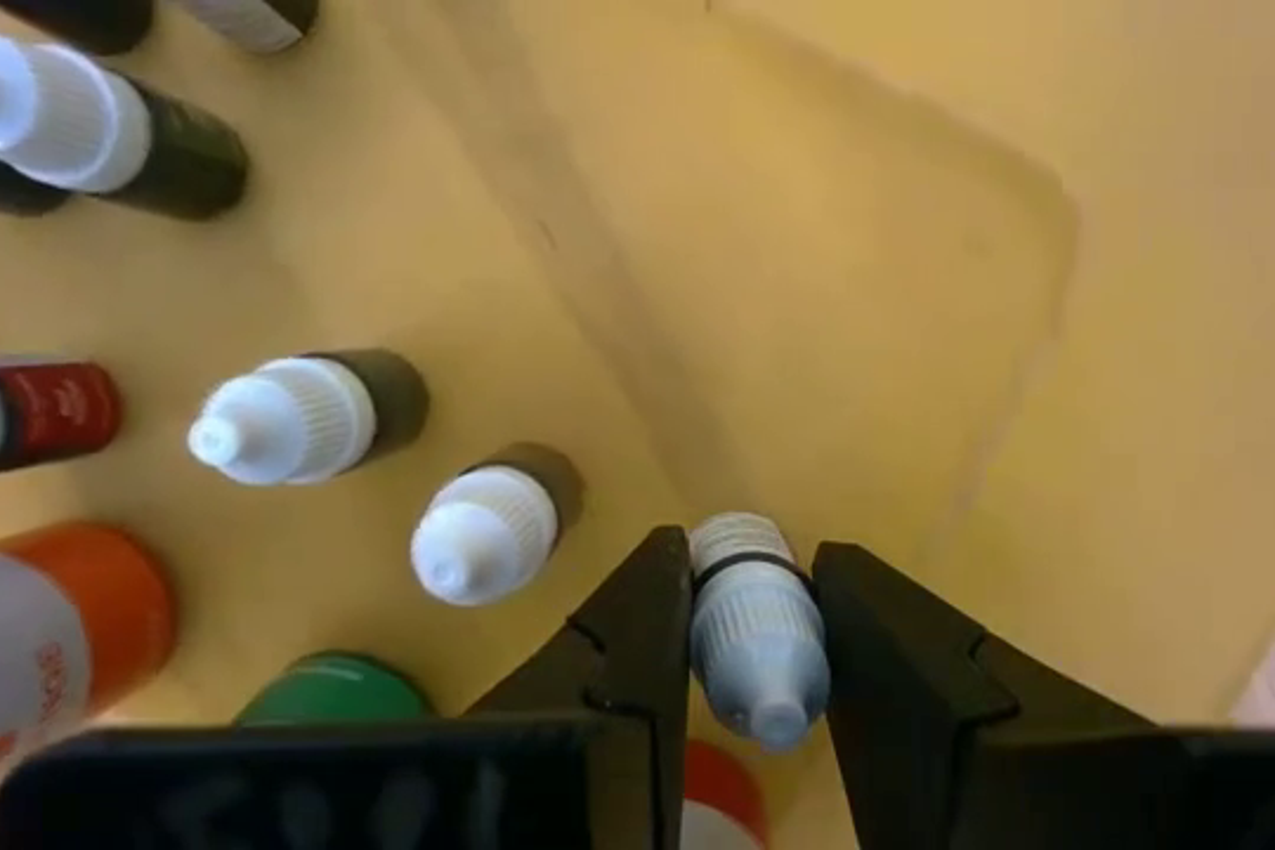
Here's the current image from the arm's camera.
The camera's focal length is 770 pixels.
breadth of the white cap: 2.5 cm
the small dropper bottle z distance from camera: 8.7 cm
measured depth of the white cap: 9.7 cm
